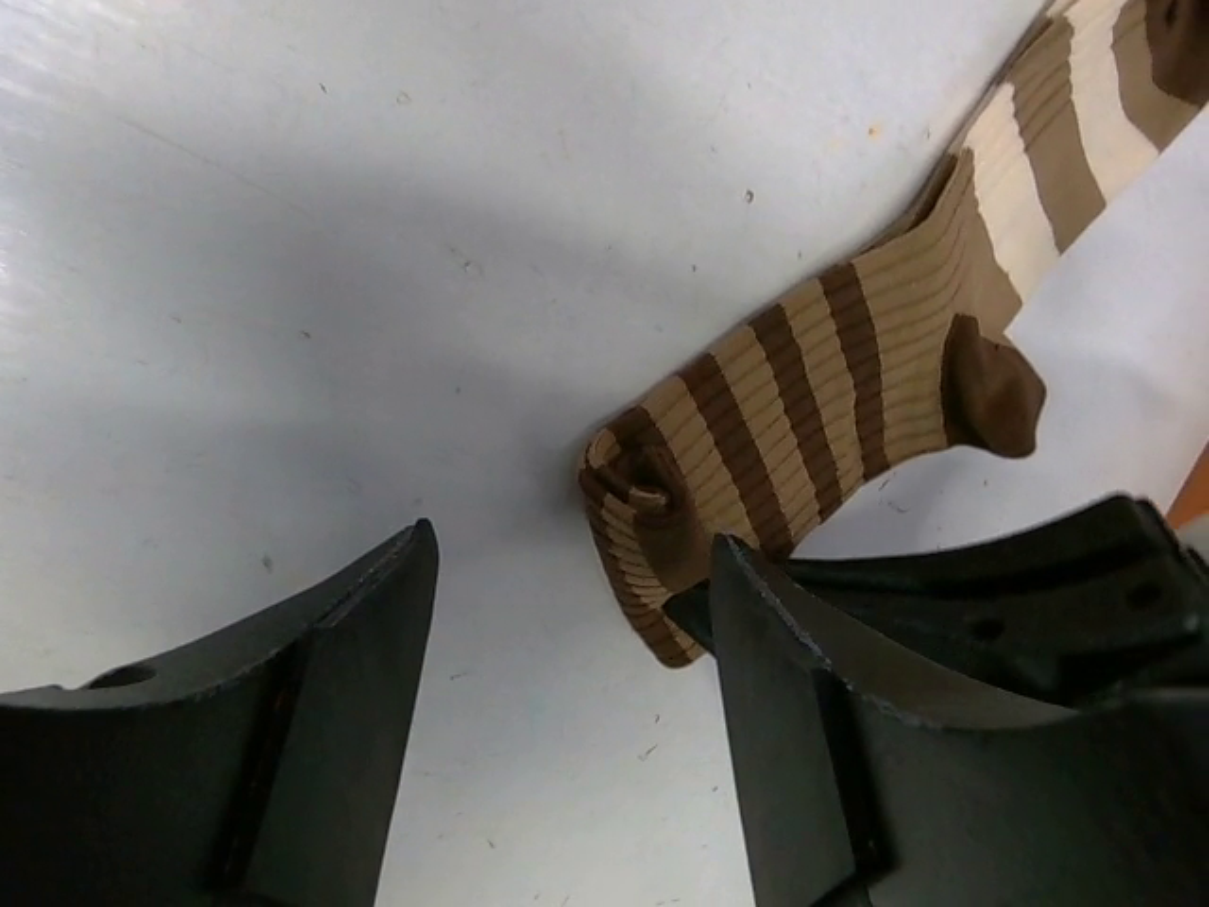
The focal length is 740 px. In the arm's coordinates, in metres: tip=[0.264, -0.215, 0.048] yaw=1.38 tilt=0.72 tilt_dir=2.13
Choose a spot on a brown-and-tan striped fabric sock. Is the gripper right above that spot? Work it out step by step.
Brown-and-tan striped fabric sock: at (879, 363)
Going straight down, the gripper lands at: (491, 474)
Offset right in the picture: about 0.123 m
Offset up in the picture: about 0.013 m
Picture right, in the arm's axes = (cos(yaw), sin(yaw)) = (cos(1.38), sin(1.38)) = (0.190, 0.982)
Picture up, in the arm's axes = (-sin(yaw), cos(yaw)) = (-0.982, 0.190)
Move = offset right * picture right + offset up * picture up = 0.123 * (0.190, 0.982) + 0.013 * (-0.982, 0.190) = (0.011, 0.123) m
New position = tip + move = (0.264, -0.215) + (0.011, 0.123) = (0.275, -0.092) m
Distance to move = sqrt(0.011^2 + 0.123^2) = 0.123 m
Lined up (within 0.02 m)? 0.123 >= 0.02, so no
